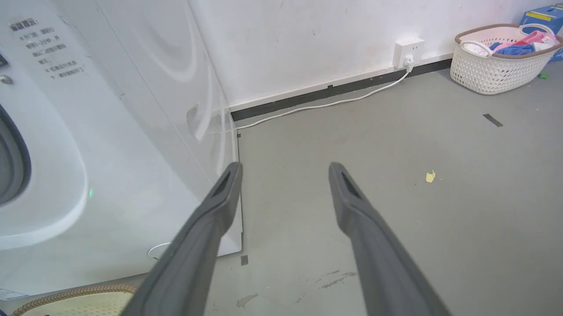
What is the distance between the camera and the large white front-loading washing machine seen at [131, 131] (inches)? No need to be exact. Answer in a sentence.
The camera sees the large white front-loading washing machine seen at [131, 131] at a depth of 9 in.
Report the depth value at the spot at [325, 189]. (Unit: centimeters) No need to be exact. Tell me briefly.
The spot at [325, 189] sits 58 cm from the camera.
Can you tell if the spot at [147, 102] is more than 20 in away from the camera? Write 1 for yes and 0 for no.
0
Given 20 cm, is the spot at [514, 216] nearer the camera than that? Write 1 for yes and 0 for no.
0
